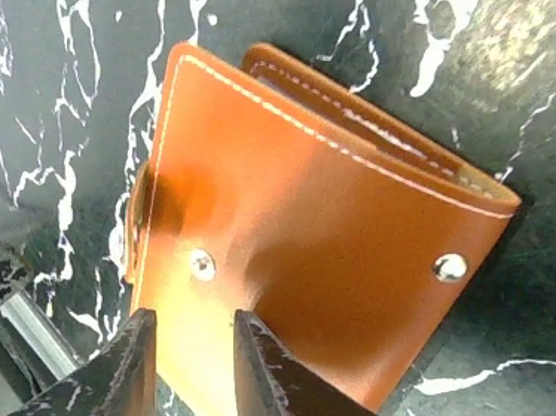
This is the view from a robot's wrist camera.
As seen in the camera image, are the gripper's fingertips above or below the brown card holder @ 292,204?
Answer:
below
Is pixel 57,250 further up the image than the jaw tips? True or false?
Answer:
true
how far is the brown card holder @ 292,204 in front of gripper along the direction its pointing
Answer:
around 9 mm
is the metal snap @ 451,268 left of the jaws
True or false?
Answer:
false
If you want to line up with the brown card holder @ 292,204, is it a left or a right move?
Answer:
right
